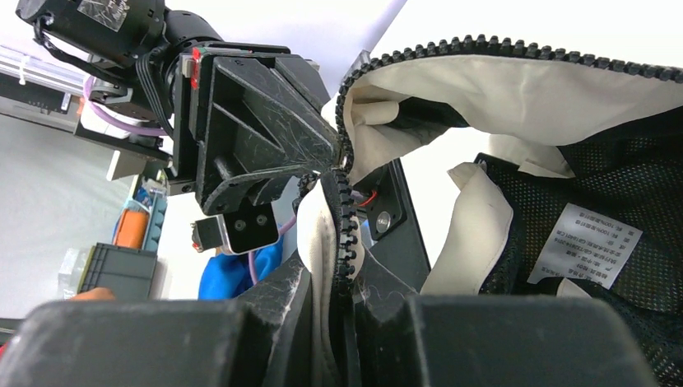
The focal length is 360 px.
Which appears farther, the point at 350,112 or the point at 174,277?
the point at 174,277

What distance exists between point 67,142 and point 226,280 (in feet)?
8.004

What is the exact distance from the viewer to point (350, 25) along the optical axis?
65.0 cm

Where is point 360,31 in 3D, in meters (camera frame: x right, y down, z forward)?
(0.036, -0.301, 0.661)

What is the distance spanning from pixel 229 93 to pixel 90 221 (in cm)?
257.1

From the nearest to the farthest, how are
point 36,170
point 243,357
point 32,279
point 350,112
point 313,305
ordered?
1. point 243,357
2. point 313,305
3. point 350,112
4. point 32,279
5. point 36,170

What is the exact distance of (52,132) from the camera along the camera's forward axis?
2382 millimetres

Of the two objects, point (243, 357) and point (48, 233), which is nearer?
point (243, 357)

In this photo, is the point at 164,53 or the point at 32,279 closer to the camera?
the point at 164,53

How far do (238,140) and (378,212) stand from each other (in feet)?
1.103

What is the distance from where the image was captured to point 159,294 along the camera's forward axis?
6.563 feet

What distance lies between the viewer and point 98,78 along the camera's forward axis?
26.0 centimetres

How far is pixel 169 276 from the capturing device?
207.5 cm

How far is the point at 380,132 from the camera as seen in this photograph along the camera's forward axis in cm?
15.8

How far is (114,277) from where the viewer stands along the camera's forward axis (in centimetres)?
190.1

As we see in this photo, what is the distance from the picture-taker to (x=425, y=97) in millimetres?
139

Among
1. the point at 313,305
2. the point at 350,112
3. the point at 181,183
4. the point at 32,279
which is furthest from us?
the point at 32,279

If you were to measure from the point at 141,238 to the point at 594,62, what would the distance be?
2.496 metres

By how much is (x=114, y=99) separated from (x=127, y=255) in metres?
2.042

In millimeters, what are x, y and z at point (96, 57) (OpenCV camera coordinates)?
(-165, -92, 237)

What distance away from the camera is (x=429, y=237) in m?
0.419

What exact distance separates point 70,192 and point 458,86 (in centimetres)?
277.6

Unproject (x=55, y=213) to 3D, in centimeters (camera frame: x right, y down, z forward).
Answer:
(-175.3, 12.3, 215.4)
